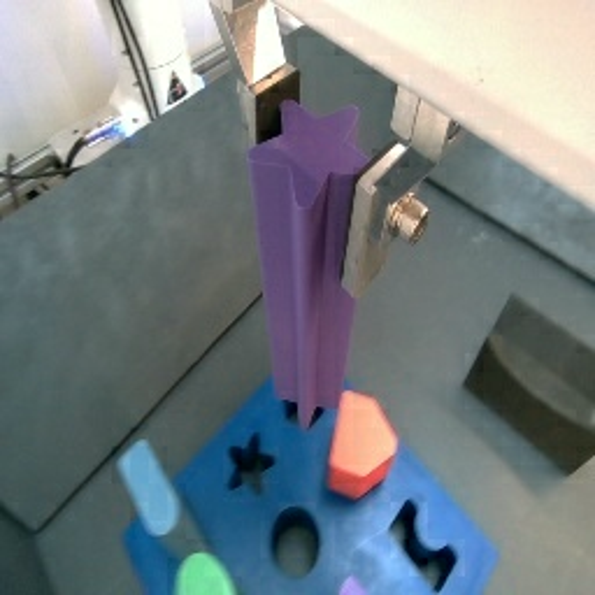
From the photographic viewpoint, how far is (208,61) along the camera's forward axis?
883 millimetres

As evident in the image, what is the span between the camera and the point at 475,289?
497mm

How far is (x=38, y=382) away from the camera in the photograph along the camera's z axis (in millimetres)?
357

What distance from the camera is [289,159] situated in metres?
0.127

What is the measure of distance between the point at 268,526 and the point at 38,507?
0.237 m

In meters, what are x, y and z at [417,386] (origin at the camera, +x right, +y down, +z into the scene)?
(0.150, 0.077, 0.429)

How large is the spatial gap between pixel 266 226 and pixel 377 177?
47mm

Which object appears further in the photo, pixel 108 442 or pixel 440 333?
pixel 440 333

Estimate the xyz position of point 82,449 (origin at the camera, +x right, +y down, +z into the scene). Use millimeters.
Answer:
(-219, 118, 380)

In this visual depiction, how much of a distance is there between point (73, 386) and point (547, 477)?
1.629 feet

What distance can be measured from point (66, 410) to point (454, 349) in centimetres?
44.4

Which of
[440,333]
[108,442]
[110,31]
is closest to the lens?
[108,442]

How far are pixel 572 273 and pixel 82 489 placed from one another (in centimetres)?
65.4

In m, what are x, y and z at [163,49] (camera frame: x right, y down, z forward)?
(-0.184, -0.273, 0.525)

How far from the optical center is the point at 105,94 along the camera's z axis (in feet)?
2.574

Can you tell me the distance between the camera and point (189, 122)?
445 mm

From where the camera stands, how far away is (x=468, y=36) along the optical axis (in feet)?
0.214

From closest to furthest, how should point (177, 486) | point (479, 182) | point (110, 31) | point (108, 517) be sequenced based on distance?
1. point (177, 486)
2. point (108, 517)
3. point (110, 31)
4. point (479, 182)

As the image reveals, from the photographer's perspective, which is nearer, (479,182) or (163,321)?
(163,321)

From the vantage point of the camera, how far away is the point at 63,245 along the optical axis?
372 mm

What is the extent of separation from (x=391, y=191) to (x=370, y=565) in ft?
0.875

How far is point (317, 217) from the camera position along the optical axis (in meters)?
0.126

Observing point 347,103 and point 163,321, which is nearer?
point 163,321
